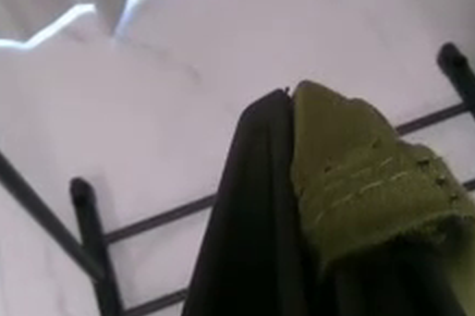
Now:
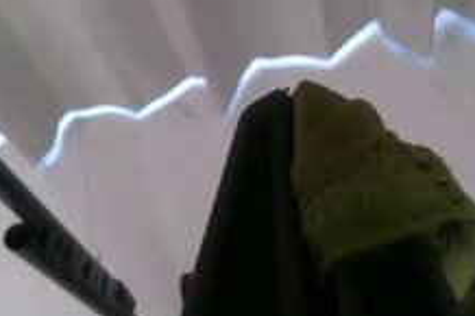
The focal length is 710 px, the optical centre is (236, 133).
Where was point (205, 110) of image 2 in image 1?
[95, 33]
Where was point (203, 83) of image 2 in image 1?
[92, 9]
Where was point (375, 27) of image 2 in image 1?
out of view
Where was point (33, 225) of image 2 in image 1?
out of view
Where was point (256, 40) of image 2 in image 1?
out of view
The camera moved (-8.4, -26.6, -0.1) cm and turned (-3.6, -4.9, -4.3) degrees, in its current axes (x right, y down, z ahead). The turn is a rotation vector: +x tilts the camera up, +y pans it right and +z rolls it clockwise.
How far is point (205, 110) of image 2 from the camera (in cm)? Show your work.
In image 1: (95, 33)
Lens distortion: small
Corrected for the turn = (95, 33) rotated by (3.6, 4.9, 4.3) degrees = (165, -19)
Shift in y = -19 - 110 = -129 px
Pixels from centre = -19 - 133 = -152 px
Depth = (focal length * move down - pixels from centre * move ahead) / shift = (710 * (-26.6) - (-152) * (-0.1)) / (-129) = (-18886 - 15.2) / (-129) = -18901.2 / (-129) = 146.5 cm
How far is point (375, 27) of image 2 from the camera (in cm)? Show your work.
In image 1: out of view, so can't triangulate
Depth: about 147.5 cm
